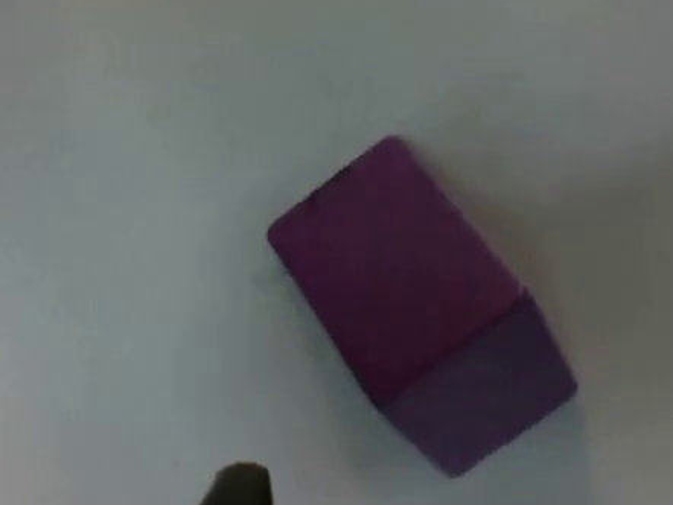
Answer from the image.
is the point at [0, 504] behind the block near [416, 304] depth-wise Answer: Yes
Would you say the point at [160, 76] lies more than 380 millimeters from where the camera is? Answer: No
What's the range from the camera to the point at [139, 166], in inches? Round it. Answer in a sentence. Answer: The z-distance from the camera to the point at [139, 166] is 7 inches.
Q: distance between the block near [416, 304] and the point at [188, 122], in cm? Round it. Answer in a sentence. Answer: The actual distance between the block near [416, 304] and the point at [188, 122] is close to 5 centimeters.
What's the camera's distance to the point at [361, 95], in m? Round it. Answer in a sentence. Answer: The distance from the camera to the point at [361, 95] is 0.17 meters.
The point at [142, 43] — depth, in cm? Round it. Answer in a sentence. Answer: The point at [142, 43] sits 16 centimeters from the camera.
